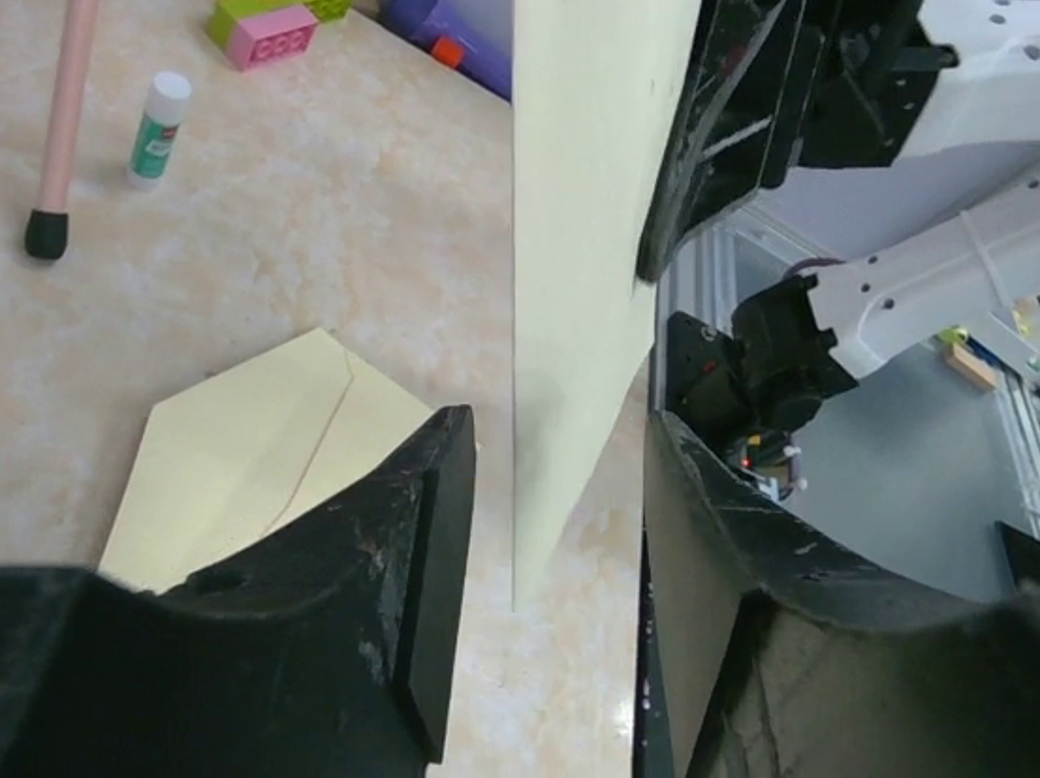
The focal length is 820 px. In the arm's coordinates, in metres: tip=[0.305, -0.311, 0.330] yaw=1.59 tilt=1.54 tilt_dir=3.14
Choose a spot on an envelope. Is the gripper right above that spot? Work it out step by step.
Envelope: at (292, 421)
Going straight down, the gripper lands at: (532, 450)
Offset right in the picture ~ 0.005 m, ignoring height (the point only appears left of the landing spot because of the viewpoint)
Offset up in the picture ~ 0.166 m
Picture right, in the arm's axes = (cos(yaw), sin(yaw)) = (cos(1.59), sin(1.59)) = (-0.019, 1.000)
Picture up, in the arm's axes = (-sin(yaw), cos(yaw)) = (-1.000, -0.019)
Move = offset right * picture right + offset up * picture up = 0.005 * (-0.019, 1.000) + 0.166 * (-1.000, -0.019) = (-0.166, 0.002) m
Target = tip + move = (0.305, -0.311) + (-0.166, 0.002) = (0.139, -0.309) m
Length of the move = sqrt((-0.166)**2 + 0.002**2) = 0.166 m
Lined up (within 0.02 m)? 0.166 >= 0.02, so no
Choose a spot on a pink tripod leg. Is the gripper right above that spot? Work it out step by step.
Pink tripod leg: at (49, 215)
Going straight down, the gripper lands at: (532, 450)
Offset right in the picture ~ -0.146 m
Offset up in the picture ~ 0.227 m
Picture right, in the arm's axes = (cos(yaw), sin(yaw)) = (cos(1.59), sin(1.59)) = (-0.019, 1.000)
Picture up, in the arm's axes = (-sin(yaw), cos(yaw)) = (-1.000, -0.019)
Move = offset right * picture right + offset up * picture up = -0.146 * (-0.019, 1.000) + 0.227 * (-1.000, -0.019) = (-0.224, -0.150) m
Target = tip + move = (0.305, -0.311) + (-0.224, -0.150) = (0.081, -0.461) m
Length of the move = sqrt((-0.224)**2 + (-0.150)**2) = 0.270 m
Lined up (within 0.02 m)? 0.270 >= 0.02, so no
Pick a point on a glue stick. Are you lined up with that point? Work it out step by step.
Glue stick: at (172, 87)
Going straight down, the gripper lands at: (532, 450)
Offset right in the picture ~ -0.111 m
Offset up in the picture ~ 0.293 m
Picture right, in the arm's axes = (cos(yaw), sin(yaw)) = (cos(1.59), sin(1.59)) = (-0.019, 1.000)
Picture up, in the arm's axes = (-sin(yaw), cos(yaw)) = (-1.000, -0.019)
Move = offset right * picture right + offset up * picture up = -0.111 * (-0.019, 1.000) + 0.293 * (-1.000, -0.019) = (-0.291, -0.117) m
Target = tip + move = (0.305, -0.311) + (-0.291, -0.117) = (0.014, -0.428) m
Length of the move = sqrt((-0.291)**2 + (-0.117)**2) = 0.314 m
Lined up (within 0.02 m)? 0.314 >= 0.02, so no
